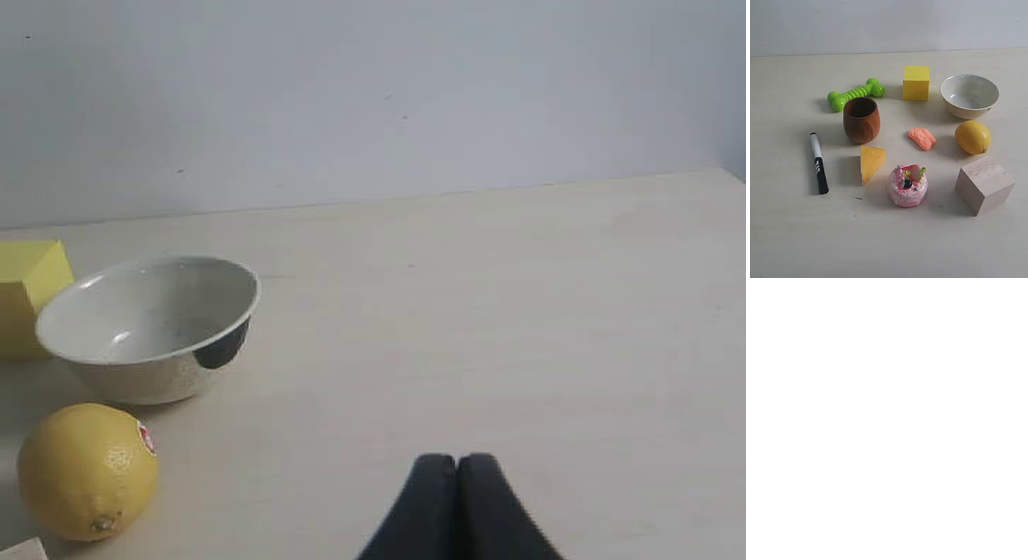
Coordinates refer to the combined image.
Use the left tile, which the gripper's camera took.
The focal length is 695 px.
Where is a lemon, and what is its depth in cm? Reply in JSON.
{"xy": [84, 471], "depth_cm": 31.2}
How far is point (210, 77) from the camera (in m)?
0.604
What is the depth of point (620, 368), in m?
0.451
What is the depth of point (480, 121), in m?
0.668
